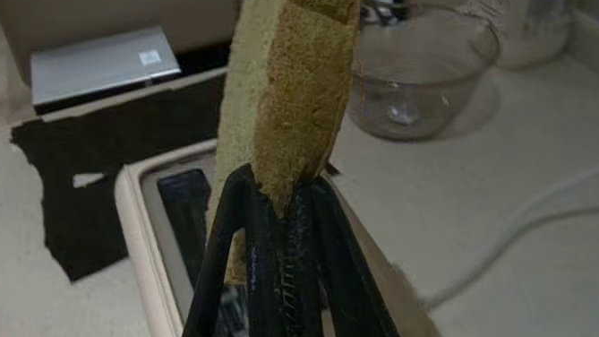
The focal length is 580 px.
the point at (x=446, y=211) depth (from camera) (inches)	22.2
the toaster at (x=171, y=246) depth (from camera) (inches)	11.7
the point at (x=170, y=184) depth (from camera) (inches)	13.5
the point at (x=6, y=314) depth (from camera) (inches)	17.9
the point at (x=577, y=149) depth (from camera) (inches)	24.8
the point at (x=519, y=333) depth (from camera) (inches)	18.2
